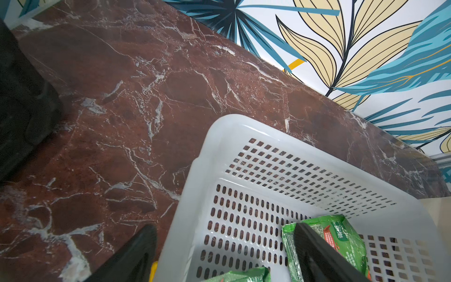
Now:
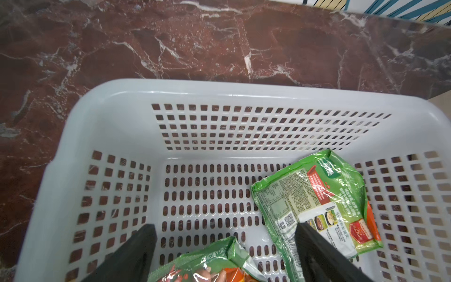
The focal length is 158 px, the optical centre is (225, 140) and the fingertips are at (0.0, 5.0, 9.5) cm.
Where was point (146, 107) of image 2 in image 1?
[246, 139]
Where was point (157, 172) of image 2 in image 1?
[210, 188]
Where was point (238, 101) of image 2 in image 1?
[302, 155]
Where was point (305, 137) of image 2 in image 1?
[326, 197]
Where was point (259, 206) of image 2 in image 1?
[286, 247]
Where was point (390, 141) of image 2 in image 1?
[390, 224]
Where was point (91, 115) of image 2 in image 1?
[220, 133]
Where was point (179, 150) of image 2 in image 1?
[232, 175]
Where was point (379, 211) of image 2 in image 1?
[376, 280]
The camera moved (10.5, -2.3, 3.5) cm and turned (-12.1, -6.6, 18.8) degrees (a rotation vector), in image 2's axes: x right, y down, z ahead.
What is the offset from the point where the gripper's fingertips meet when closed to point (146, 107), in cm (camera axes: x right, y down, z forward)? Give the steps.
In image 1: (246, 139)
Lens distortion: small
Without the rotation = (246, 139) rotated by (12.1, 6.6, -18.8) degrees = (258, 95)
Parallax in x = 258 - 146 = 112 px
Pixels from centre = 258 - 225 = 33 px
Depth = (focal length * move right - pixels from centre * move ahead) / parallax = (158 * 10.5 - 33 * 3.5) / 112 = (1659 - 115.5) / 112 = 1543.5 / 112 = 13.8 cm
Right of the camera ≈ -6.9 cm
Down from the camera ≈ -2.7 cm
Offset = (right, down, depth) - fingertips = (-6.9, -2.7, 13.8) - (0.0, 5.0, 9.5) = (-6.9, -7.7, 4.3) cm
Would closing now pinch that exact spot? no
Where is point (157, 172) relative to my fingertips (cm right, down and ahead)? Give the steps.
In image 1: (210, 188)
Lens distortion: small
Without the rotation = (210, 188) rotated by (12.1, 6.6, -18.8) degrees = (239, 153)
Parallax in x = 239 - 157 = 82 px
Pixels from centre = 239 - 225 = 14 px
Depth = (focal length * move right - pixels from centre * move ahead) / parallax = (158 * 10.5 - 14 * 3.5) / 82 = (1659 - 49) / 82 = 1610 / 82 = 19.6 cm
Right of the camera ≈ -8.4 cm
Down from the camera ≈ 3.8 cm
Offset = (right, down, depth) - fingertips = (-8.4, 3.8, 19.6) - (0.0, 5.0, 9.5) = (-8.4, -1.2, 10.1) cm
Would closing now pinch that exact spot? no
